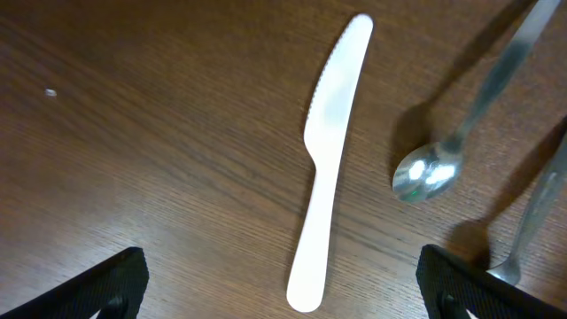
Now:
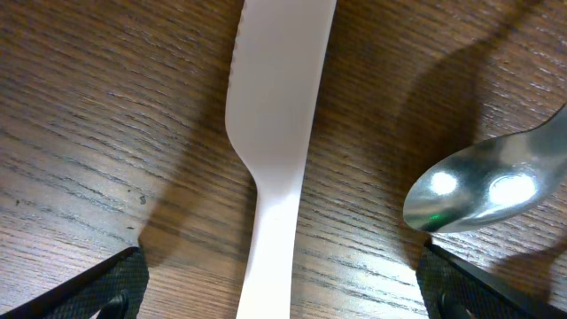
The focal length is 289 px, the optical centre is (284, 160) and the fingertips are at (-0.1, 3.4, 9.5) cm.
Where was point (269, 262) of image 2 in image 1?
[318, 217]
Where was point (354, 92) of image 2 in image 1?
[365, 124]
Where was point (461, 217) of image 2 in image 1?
[423, 193]
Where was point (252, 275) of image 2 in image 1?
[306, 226]
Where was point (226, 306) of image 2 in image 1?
[288, 249]
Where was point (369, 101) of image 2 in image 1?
[373, 128]
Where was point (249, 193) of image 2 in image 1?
[310, 174]
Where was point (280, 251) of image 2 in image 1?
[324, 210]
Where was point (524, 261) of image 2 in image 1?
[468, 227]
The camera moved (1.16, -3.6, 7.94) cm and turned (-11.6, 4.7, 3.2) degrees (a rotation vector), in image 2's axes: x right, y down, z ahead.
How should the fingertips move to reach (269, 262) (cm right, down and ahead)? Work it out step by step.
In image 1: (318, 217)
Lens distortion: small
Without the rotation = (318, 217) rotated by (11.6, -4.7, -3.2) degrees = (295, 156)
Parallax in y = 156 - 262 = -106 px
Pixels from centre = 156 - 160 = -4 px
Depth = (focal length · move down - pixels from centre · move ahead) / parallax = (289 · (-3.6) - (-4) · 7.94) / (-106) = (-1040.4 - (-31.76)) / (-106) = -1008.64 / (-106) = 9.5 cm
Right of the camera = (x - centre x) · depth / focal length = (269 - 284) · 9.5 / 289 = -0.5 cm
Down from the camera = (y - centre y) · depth / focal length = (262 - 160) · 9.5 / 289 = 3.4 cm
Offset = (right, down, depth) - fingertips = (-0.5, 3.4, 9.5) - (-0.1, 3.4, 9.5) = (-0.4, 0.0, 0.0) cm
Between the fingers? yes
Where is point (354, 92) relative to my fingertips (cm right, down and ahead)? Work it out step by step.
In image 1: (365, 124)
Lens distortion: small
Without the rotation = (365, 124) rotated by (11.6, -4.7, -3.2) degrees = (339, 59)
Parallax in y = 59 - 92 = -33 px
Pixels from centre = 59 - 160 = -101 px
Depth = (focal length · move down - pixels from centre · move ahead) / parallax = (289 · (-3.6) - (-101) · 7.94) / (-33) = (-1040.4 - (-801.94)) / (-33) = -238.46 / (-33) = 7.2 cm
Right of the camera = (x - centre x) · depth / focal length = (354 - 284) · 7.2 / 289 = 1.7 cm
Down from the camera = (y - centre y) · depth / focal length = (92 - 160) · 7.2 / 289 = -1.7 cm
Offset = (right, down, depth) - fingertips = (1.7, -1.7, 7.2) - (-0.1, 3.4, 9.5) = (1.8, -5.1, -2.3) cm
Between the fingers? no
